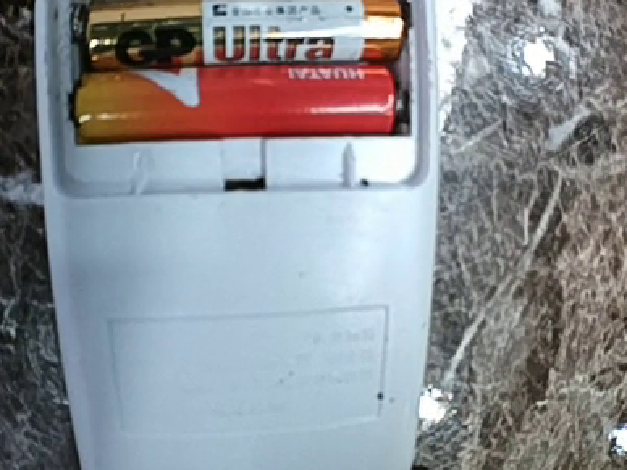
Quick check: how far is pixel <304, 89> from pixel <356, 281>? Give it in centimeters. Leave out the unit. 2.7
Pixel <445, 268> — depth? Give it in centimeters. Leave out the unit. 9.4
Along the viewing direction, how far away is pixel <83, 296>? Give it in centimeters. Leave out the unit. 6.9
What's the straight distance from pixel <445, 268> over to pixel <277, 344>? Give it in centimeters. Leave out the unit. 3.5
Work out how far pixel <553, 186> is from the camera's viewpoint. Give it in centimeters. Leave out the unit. 9.4
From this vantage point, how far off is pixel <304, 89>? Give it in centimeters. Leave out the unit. 7.1
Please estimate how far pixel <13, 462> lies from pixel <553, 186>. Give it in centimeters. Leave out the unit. 11.4
